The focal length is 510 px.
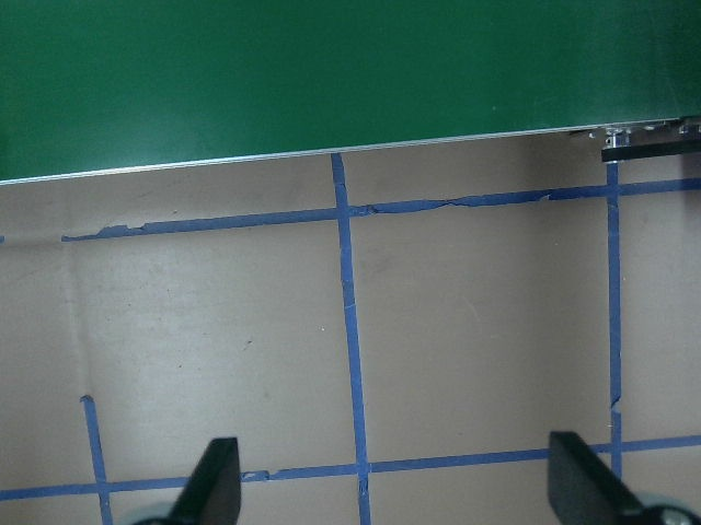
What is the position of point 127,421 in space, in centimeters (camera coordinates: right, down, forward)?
(-20.7, 14.7, 46.9)

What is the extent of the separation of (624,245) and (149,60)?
0.414 metres

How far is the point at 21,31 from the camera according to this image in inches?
14.01

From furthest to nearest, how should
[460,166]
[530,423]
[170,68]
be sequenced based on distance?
[530,423] → [460,166] → [170,68]

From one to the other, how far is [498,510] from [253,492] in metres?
0.232

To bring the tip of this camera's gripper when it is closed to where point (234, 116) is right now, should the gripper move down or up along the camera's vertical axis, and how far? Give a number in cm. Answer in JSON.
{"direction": "up", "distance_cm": 16.2}

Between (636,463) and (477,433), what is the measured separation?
15.5 centimetres

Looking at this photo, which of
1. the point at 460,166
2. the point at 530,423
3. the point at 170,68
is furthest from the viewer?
the point at 530,423

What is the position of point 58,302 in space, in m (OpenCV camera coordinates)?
(-0.263, 0.036, 0.454)

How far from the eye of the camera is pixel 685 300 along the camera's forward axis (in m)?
0.456

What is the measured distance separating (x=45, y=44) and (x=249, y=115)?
151mm

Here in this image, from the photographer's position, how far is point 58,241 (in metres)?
0.447

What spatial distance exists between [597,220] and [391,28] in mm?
243

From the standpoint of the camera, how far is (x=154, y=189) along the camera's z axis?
1.449 ft

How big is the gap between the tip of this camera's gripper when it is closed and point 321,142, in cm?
25.3

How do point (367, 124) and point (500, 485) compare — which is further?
point (500, 485)

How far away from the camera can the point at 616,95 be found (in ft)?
1.193

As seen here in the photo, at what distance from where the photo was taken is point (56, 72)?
0.359 m

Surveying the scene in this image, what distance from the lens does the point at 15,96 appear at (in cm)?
36.1

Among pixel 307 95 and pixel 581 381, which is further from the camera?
pixel 581 381

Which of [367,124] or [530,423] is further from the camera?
[530,423]

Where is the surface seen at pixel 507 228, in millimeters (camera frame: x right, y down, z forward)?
(136, -30, 447)

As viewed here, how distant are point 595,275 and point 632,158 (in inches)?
4.29

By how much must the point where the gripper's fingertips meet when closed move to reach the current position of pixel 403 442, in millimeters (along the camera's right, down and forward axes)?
(35, 109, 312)

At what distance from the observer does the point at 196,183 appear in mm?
441

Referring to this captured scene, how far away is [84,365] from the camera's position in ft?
1.515

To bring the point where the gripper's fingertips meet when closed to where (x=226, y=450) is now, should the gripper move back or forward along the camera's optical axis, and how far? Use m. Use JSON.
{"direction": "back", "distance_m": 0.025}
